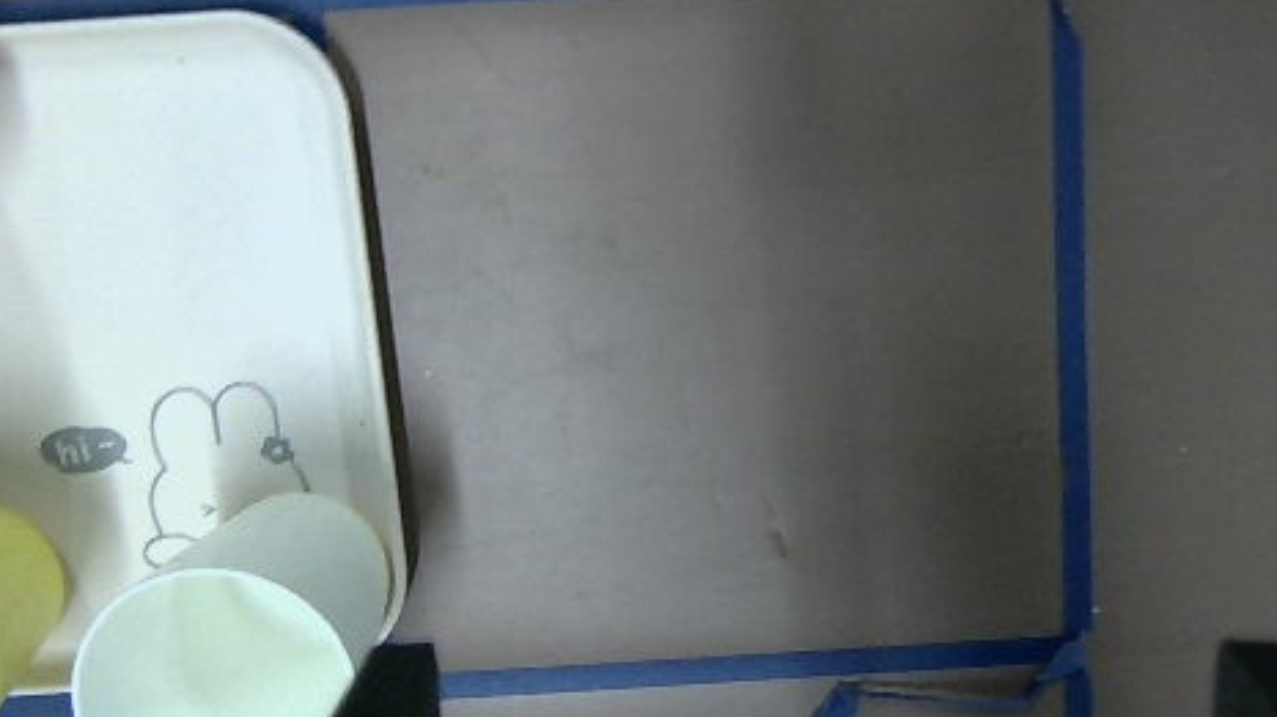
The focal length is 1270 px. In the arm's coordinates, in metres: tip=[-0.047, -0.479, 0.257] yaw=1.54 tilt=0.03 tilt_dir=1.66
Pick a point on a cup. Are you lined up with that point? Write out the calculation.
Cup: pixel (212, 674)
Going straight down, the gripper lands at: (759, 299)
Gap right in the image ≈ -0.180 m
Gap up in the image ≈ -0.115 m
Image right, in the arm's axes = (cos(yaw), sin(yaw)) = (cos(1.54), sin(1.54)) = (0.031, 1.000)
Image up, in the arm's axes = (-sin(yaw), cos(yaw)) = (-1.000, 0.031)
Move = gap right · image right + gap up · image up = -0.180 · (0.031, 1.000) + (-0.115) · (-1.000, 0.031) = (0.109, -0.184) m
Goal = tip + move = (-0.047, -0.479) + (0.109, -0.184) = (0.062, -0.663) m
Distance to move = √(0.109² + (-0.184)²) = 0.214 m
Lined up (within 0.02 m)? 0.214 ≥ 0.02, so no
